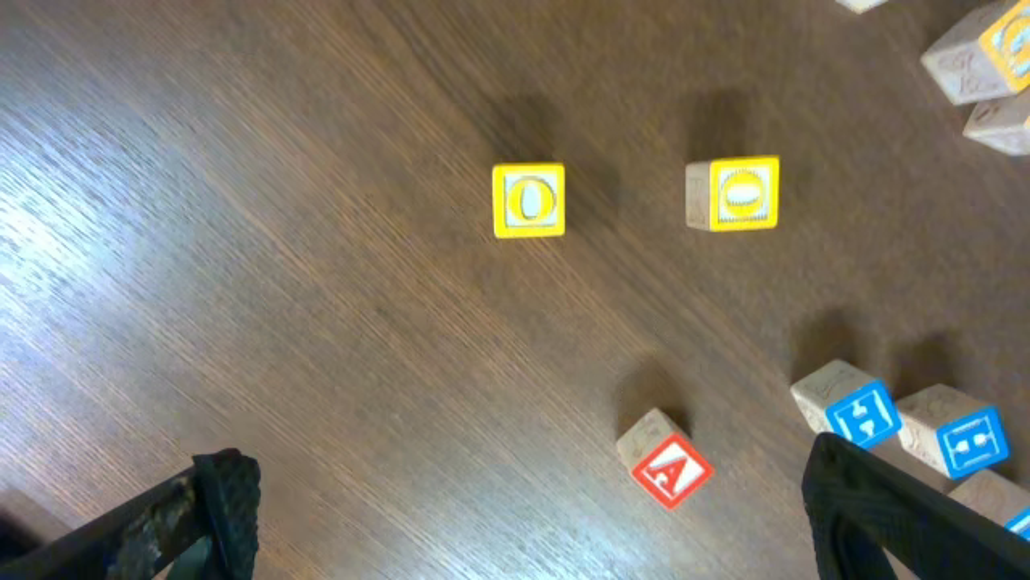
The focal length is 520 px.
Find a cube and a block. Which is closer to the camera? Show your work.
Cube: at (953, 434), depth ~ 24.9 cm
Block: at (731, 184), depth ~ 22.4 cm
Depths: 22.4 < 24.9
Closer to the camera: block
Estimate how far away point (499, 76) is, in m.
0.242
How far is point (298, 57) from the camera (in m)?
0.237
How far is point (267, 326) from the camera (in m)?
0.260
